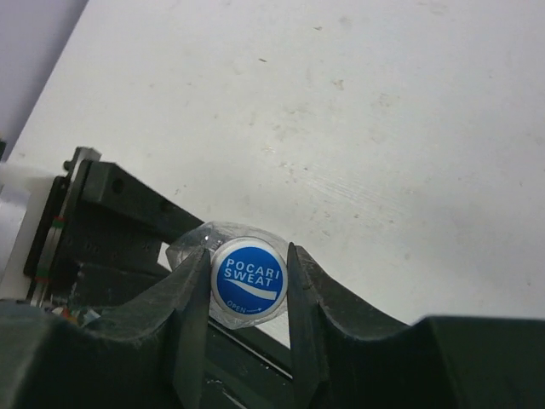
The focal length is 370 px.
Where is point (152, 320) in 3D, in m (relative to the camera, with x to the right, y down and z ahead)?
(-0.023, 0.023, 0.071)

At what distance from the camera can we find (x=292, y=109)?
1.754 feet

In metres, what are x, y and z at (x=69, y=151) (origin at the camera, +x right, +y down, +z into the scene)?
(-0.360, -0.094, 0.635)

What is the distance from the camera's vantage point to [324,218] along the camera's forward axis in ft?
1.634

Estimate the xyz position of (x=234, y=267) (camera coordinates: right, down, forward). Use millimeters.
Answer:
(-14, 22, 130)

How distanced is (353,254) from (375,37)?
0.301 metres

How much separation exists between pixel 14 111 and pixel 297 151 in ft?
1.817

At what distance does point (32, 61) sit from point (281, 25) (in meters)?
0.471

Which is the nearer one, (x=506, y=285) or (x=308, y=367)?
(x=308, y=367)

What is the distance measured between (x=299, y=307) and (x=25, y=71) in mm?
775

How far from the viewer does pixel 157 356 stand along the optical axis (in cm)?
6.6

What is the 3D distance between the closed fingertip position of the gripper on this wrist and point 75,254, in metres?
0.085

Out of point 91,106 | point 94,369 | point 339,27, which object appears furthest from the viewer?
point 91,106

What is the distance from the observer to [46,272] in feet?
0.527

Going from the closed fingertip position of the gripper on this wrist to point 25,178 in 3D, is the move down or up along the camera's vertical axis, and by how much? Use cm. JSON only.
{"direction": "up", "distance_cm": 2.9}

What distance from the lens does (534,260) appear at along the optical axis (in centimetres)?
42.8

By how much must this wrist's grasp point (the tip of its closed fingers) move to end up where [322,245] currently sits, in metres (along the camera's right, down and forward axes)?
(0.076, 0.037, 0.345)

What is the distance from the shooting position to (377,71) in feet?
1.672

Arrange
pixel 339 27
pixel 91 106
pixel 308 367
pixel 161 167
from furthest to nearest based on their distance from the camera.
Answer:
1. pixel 91 106
2. pixel 161 167
3. pixel 339 27
4. pixel 308 367

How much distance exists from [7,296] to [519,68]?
56.0 centimetres

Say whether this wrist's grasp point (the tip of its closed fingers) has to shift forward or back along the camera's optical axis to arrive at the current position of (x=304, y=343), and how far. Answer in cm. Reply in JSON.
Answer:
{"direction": "back", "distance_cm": 5.7}

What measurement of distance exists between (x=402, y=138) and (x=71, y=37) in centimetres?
62.5

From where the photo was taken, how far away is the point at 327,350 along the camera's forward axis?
0.067 metres

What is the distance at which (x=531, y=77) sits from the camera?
1.503ft

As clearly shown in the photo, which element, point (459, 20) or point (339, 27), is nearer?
point (459, 20)

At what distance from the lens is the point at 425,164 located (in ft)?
1.558

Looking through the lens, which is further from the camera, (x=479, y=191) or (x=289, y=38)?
(x=289, y=38)
